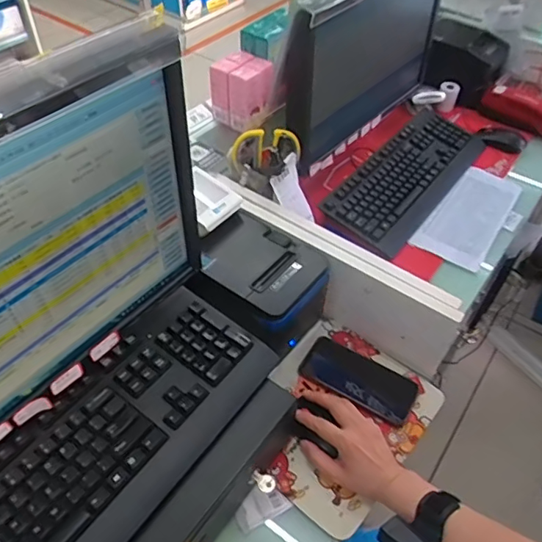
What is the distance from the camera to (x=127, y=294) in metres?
0.553

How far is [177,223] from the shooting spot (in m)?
0.558

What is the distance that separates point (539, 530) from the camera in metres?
1.852

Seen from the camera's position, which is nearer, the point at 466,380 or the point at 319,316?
the point at 319,316

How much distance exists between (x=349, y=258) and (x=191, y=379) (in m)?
0.274

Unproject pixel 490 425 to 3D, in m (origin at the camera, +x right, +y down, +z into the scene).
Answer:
(0.762, 0.535, 1.766)

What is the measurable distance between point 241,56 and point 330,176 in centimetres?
28.2

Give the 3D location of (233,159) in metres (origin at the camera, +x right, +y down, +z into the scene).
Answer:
(-0.059, -0.175, 0.802)

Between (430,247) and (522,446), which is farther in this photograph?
(522,446)

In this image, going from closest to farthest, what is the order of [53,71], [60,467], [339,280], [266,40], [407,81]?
[53,71]
[60,467]
[339,280]
[266,40]
[407,81]

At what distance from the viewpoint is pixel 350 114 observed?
1247mm

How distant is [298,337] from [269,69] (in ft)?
1.433

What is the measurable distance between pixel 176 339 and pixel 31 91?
1.071 ft

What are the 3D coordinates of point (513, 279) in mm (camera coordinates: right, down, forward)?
(685, 24, 1440)

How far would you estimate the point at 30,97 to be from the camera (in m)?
0.351

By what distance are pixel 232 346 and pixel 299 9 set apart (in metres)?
0.498

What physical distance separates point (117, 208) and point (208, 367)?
0.215 metres

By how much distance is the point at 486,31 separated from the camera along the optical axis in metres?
1.155

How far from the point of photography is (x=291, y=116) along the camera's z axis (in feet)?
2.844

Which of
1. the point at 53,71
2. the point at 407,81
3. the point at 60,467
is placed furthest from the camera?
the point at 407,81

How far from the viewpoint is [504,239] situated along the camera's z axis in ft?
3.134

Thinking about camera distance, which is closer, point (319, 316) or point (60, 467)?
point (60, 467)

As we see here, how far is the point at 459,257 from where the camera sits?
89.3 centimetres
